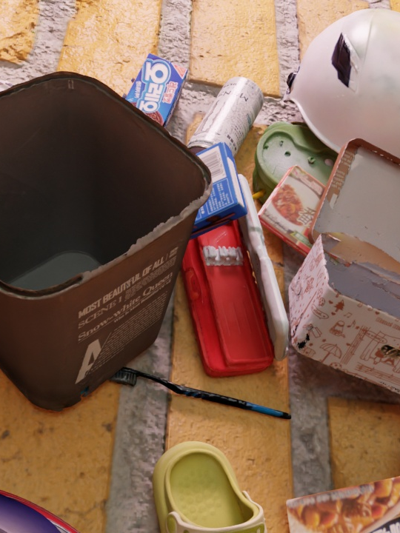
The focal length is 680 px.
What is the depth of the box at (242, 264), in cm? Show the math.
Opposite edges: (238, 175), (283, 358)
Physical size ~ 19.7 cm
Size in the image = sqrt((283 - 238)**2 + (358 - 175)**2) = 188 px
Distance = focal length * physical size / size in the image = 680 * 19.7 / 188 = 71.3 cm
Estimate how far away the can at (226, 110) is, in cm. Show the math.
Opposite edges: (244, 77), (195, 153)
Physical size ~ 11.3 cm
Size in the image = sqrt((244 - 195)**2 + (153 - 77)**2) = 90 px
Distance = focal length * physical size / size in the image = 680 * 11.3 / 90 = 85.4 cm
